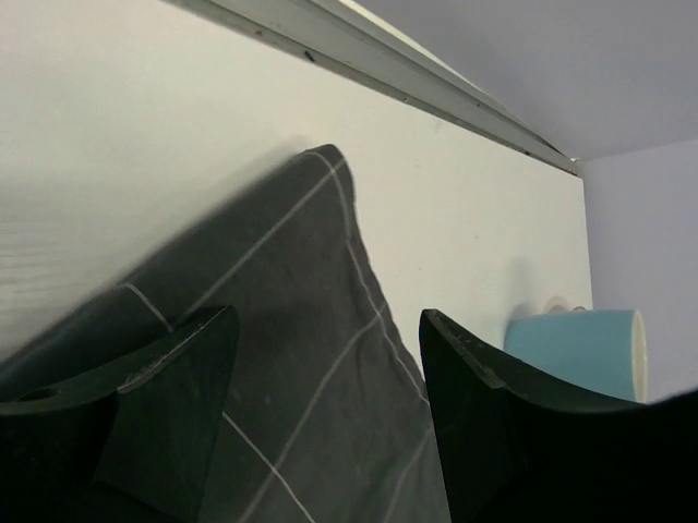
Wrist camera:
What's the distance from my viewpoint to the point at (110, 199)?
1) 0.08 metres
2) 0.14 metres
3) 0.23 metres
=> 2
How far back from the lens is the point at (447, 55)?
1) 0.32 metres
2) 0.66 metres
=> 1
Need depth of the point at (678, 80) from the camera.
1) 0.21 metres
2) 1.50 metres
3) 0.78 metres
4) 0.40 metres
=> 4
